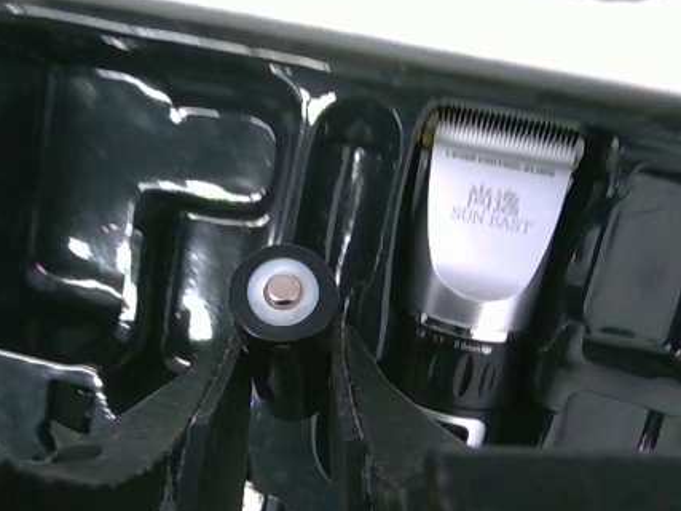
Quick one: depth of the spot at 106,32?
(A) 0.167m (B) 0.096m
A
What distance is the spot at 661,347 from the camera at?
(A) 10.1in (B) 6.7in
B
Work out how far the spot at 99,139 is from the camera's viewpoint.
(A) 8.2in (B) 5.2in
A
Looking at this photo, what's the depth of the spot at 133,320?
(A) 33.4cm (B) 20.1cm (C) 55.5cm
B
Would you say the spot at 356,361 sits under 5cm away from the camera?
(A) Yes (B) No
B
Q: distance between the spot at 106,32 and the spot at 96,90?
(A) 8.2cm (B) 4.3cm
B
